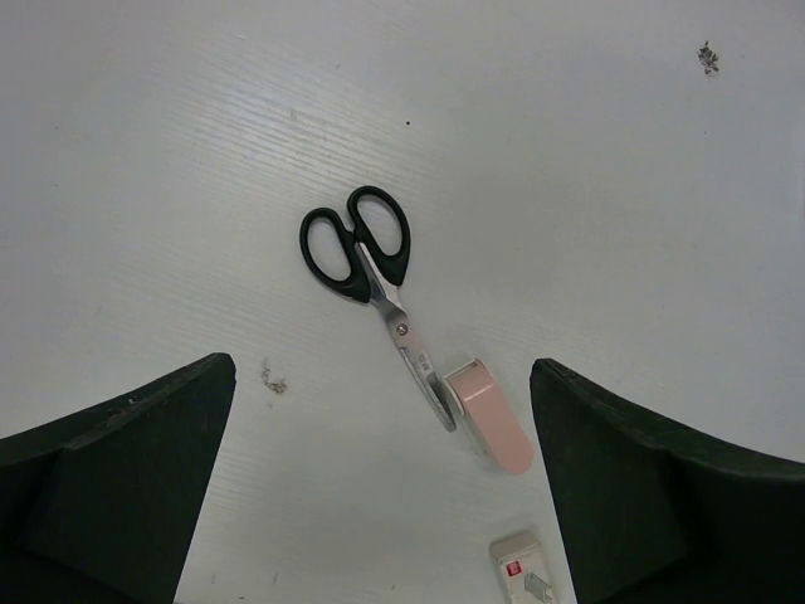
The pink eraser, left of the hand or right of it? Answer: right
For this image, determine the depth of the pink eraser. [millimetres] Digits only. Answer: 277
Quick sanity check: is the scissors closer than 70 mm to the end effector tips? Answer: No.
